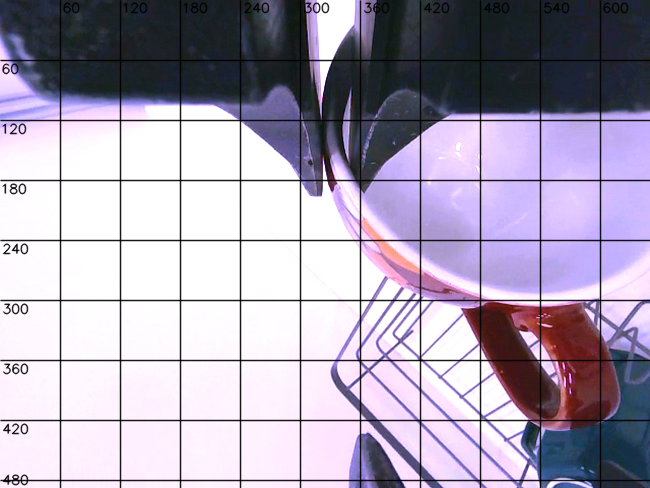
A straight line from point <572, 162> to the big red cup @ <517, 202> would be 2 cm long.
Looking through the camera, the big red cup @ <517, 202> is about 15 cm away.
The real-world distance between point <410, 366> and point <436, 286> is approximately 43 cm.
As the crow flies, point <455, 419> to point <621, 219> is 42 cm.
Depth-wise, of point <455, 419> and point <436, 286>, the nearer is point <436, 286>.
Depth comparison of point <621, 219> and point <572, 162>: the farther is point <572, 162>.
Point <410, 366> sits 51 cm from the camera.
